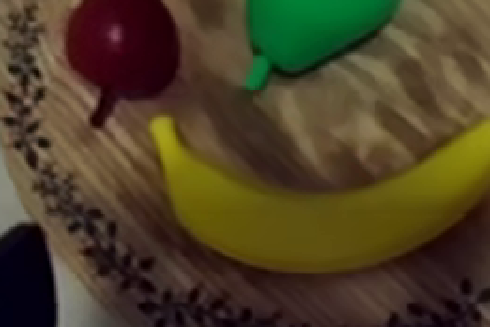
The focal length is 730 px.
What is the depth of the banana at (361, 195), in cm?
31.9
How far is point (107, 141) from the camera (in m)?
0.344
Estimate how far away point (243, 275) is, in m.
0.327
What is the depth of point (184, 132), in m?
0.343
